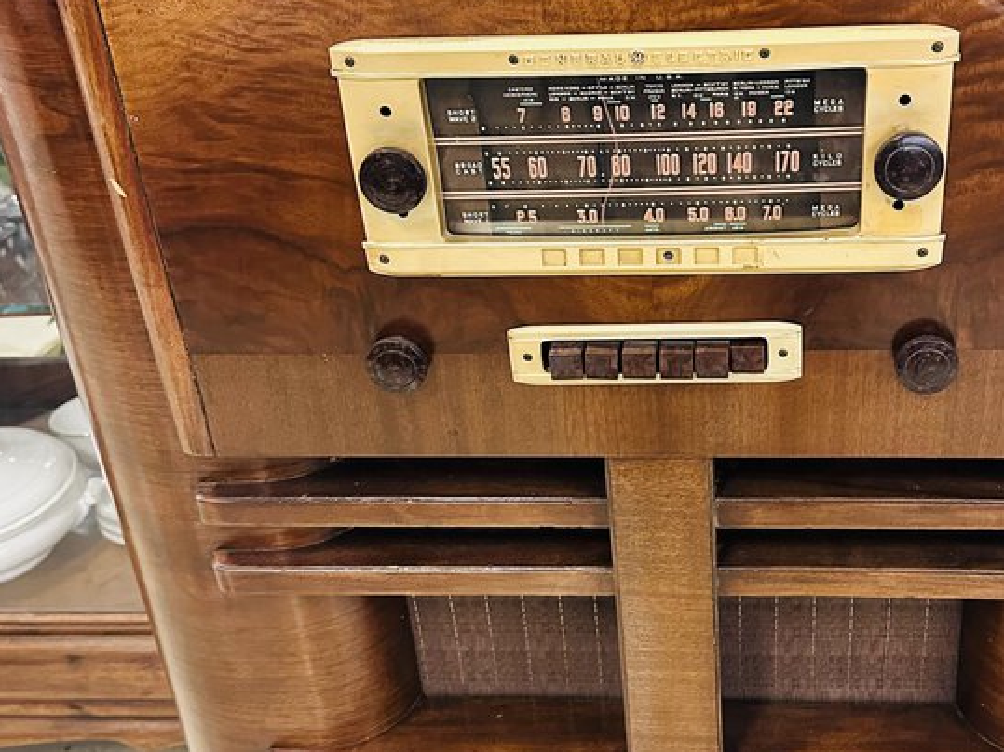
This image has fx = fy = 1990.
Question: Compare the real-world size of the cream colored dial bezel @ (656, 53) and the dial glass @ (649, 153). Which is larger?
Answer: cream colored dial bezel

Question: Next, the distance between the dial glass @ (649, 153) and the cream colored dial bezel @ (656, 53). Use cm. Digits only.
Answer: 5.6

